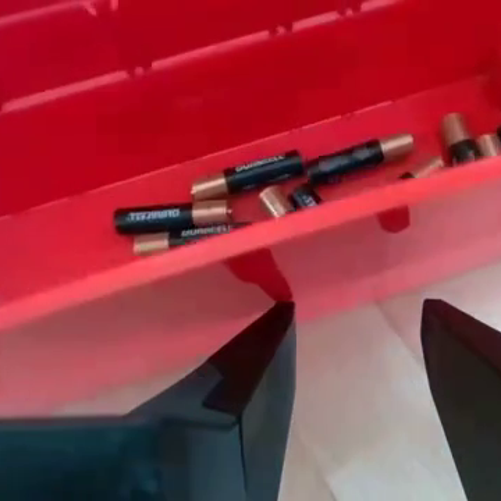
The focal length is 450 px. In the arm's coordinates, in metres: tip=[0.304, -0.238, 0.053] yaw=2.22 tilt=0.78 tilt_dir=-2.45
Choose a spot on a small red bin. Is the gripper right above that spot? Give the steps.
Small red bin: pixel (60, 106)
Spot straight below the gripper: (352, 368)
Gap right in the picture: about -0.093 m
Gap up in the picture: about 0.072 m
Picture right, in the arm's axes = (cos(yaw), sin(yaw)) = (cos(2.22), sin(2.22)) = (-0.605, 0.797)
Picture up, in the arm's axes = (-sin(yaw), cos(yaw)) = (-0.797, -0.605)
Move = gap right * picture right + gap up * picture up = -0.093 * (-0.605, 0.797) + 0.072 * (-0.797, -0.605) = (-0.001, -0.118) m
New position = tip + move = (0.304, -0.238) + (-0.001, -0.118) = (0.303, -0.356) m
Length of the move = sqrt((-0.001)^2 + (-0.118)^2) = 0.118 m
Lined up (within 0.02 m)? 0.118 >= 0.02, so no
